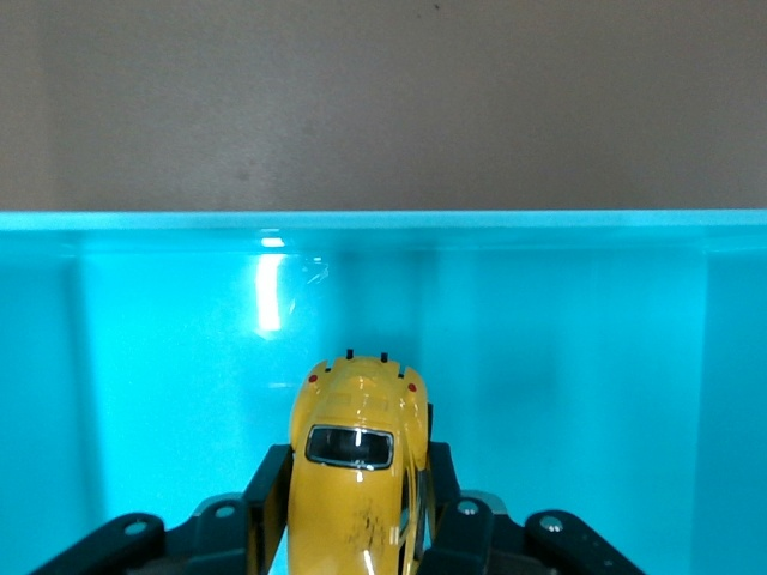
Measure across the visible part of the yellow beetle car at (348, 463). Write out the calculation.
Physical size ≈ 4.2 cm
Endpoints: (294, 462), (426, 466)
Size in pixels = √((426 - 294)² + (466 - 462)²) = 132 px
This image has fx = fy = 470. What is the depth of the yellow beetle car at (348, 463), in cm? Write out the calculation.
Distance = focal length × physical size / size in pixels = 470 × 4.2 / 132 = 15.0 cm
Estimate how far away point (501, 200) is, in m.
0.207
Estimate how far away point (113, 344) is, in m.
0.197
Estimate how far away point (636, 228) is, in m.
0.135
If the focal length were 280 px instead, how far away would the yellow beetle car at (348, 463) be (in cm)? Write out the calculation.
Distance = focal length × physical size / size in pixels = 280 × 4.2 / 132 = 8.9 cm
